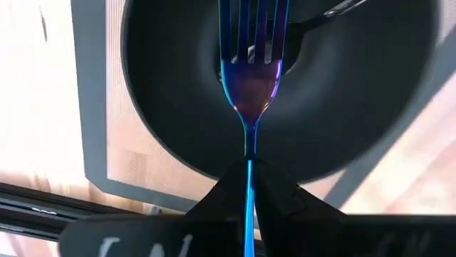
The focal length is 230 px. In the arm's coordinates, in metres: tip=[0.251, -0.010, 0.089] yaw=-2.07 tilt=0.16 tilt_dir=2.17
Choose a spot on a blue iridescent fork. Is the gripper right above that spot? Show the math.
Blue iridescent fork: pixel (249, 85)
Spot straight below the gripper: (250, 98)
Offset right in the image ~ -0.003 m
Offset up in the image ~ 0.038 m
Image right, in the arm's axes = (cos(yaw), sin(yaw)) = (cos(-2.07), sin(-2.07)) = (-0.479, -0.878)
Image up, in the arm's axes = (-sin(yaw), cos(yaw)) = (0.878, -0.479)
Move = offset right * image right + offset up * image up = -0.003 * (-0.479, -0.878) + 0.038 * (0.878, -0.479) = (0.035, -0.016) m
New position = tip + move = (0.251, -0.010) + (0.035, -0.016) = (0.286, -0.026) m
Distance to move = sqrt(0.035**2 + (-0.016)**2) = 0.038 m
Lined up (within 0.02 m)? 0.038 >= 0.02, so no
